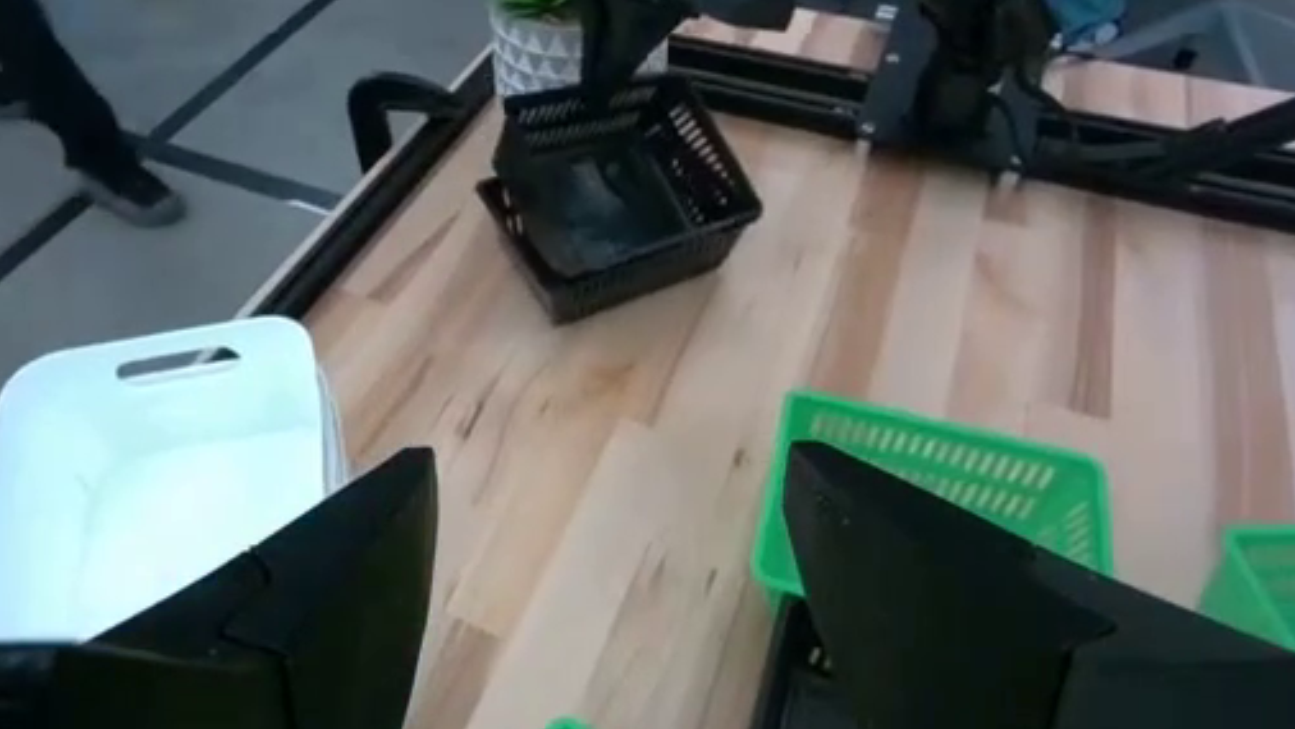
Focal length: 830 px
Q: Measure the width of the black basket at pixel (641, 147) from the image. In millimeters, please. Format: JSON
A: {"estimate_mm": 158}
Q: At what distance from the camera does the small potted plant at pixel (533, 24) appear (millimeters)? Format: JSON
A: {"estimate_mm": 565}
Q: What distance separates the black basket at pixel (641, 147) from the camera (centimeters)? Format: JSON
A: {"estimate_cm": 59.2}
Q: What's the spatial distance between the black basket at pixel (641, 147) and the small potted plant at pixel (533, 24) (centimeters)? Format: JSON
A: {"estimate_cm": 11.3}
